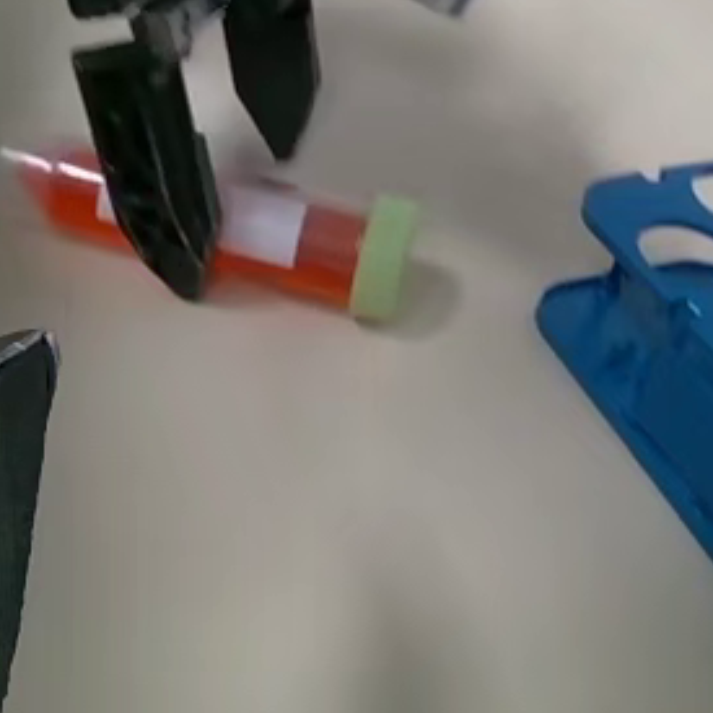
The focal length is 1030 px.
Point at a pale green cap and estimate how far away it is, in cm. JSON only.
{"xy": [385, 247], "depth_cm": 26.3}
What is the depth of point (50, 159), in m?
0.278
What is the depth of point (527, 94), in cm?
38.2
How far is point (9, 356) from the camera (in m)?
0.087
